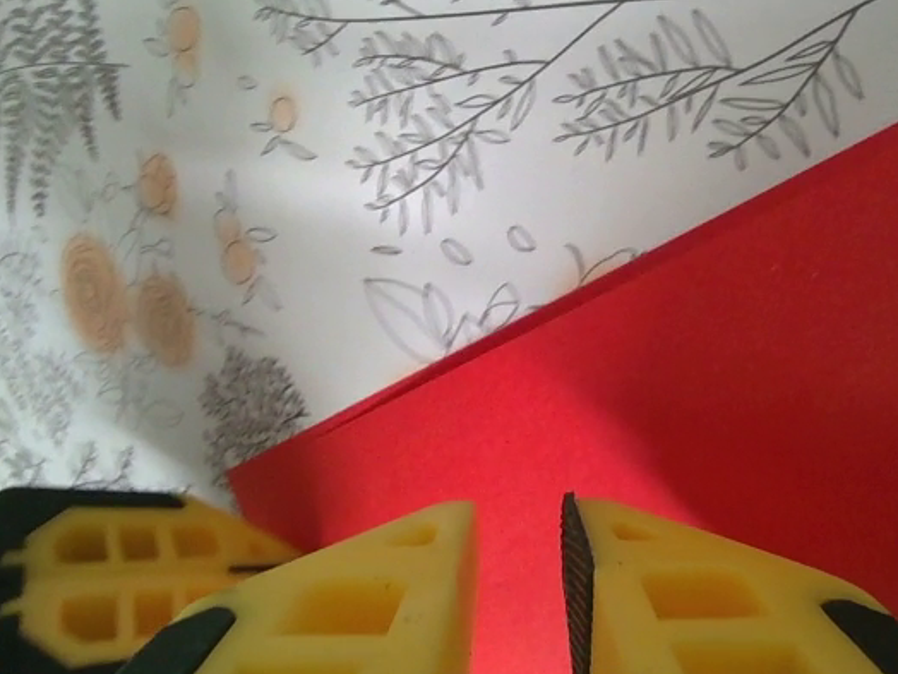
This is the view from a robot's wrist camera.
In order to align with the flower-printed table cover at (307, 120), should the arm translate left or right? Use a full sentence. To line up with the flower-printed table cover at (307, 120), the gripper must shift left.
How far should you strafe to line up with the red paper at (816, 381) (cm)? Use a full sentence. The off-center distance of the red paper at (816, 381) from the gripper centerline is 4.5 cm right.
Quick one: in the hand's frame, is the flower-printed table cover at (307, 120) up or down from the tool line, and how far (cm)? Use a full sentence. The TCP, moving up or down in gripper coordinates to center on the flower-printed table cover at (307, 120), needs to go 3.9 cm up.
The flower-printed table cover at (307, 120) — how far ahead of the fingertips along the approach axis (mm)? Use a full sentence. For the fingertips to be even with the flower-printed table cover at (307, 120), the arm must advance 83 mm.
